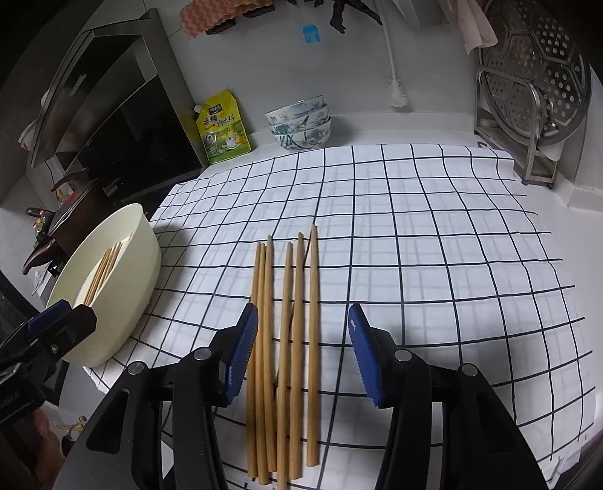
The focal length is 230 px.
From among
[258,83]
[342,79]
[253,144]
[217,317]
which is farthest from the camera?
[253,144]

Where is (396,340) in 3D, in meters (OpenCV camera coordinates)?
(0.071, 0.063, 0.158)

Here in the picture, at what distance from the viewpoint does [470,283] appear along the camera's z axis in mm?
166

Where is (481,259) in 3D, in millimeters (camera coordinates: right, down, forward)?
(173, 2, 176)

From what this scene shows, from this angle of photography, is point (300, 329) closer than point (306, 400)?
No

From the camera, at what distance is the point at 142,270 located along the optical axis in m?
0.232

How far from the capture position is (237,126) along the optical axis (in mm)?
473

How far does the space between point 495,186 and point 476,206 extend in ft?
0.241

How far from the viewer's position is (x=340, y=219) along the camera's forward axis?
26.3 cm

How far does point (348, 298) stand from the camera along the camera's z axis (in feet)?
0.633

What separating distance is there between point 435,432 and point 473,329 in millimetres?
84

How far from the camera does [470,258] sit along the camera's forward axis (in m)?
0.181

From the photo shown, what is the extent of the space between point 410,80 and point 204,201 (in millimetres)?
480

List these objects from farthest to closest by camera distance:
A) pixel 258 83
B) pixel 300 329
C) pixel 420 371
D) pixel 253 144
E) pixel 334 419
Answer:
pixel 253 144 → pixel 258 83 → pixel 300 329 → pixel 334 419 → pixel 420 371

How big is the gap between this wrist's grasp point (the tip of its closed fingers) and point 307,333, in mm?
58

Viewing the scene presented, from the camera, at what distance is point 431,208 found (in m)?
0.237

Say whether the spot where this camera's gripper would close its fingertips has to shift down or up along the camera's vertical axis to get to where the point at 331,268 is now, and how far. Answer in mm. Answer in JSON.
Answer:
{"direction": "up", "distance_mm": 26}

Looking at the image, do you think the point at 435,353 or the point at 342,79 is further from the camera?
the point at 342,79

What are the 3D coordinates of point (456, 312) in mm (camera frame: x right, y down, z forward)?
(126, 45, 155)

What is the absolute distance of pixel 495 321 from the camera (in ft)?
0.446

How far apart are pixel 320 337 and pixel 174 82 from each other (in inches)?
24.11

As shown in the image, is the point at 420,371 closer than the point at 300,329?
Yes

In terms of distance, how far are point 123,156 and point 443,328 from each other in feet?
2.765

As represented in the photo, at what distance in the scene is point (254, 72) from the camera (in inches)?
15.09

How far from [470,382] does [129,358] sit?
1.015ft

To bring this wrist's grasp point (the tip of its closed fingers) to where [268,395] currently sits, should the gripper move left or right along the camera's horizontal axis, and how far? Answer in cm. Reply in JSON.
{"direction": "left", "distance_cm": 2.6}

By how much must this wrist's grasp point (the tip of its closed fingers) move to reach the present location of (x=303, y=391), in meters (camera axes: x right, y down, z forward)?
(-0.001, 0.062, 0.019)
